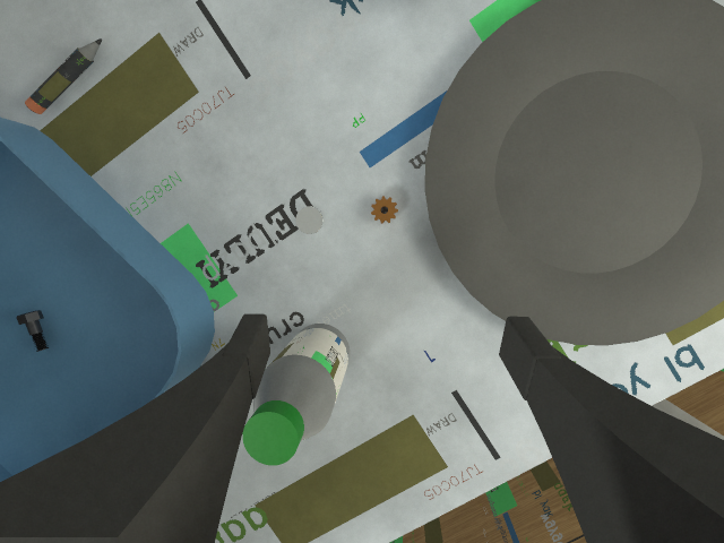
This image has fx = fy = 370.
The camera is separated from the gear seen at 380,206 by 30 cm.
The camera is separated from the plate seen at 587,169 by 29 cm.
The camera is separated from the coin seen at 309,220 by 31 cm.
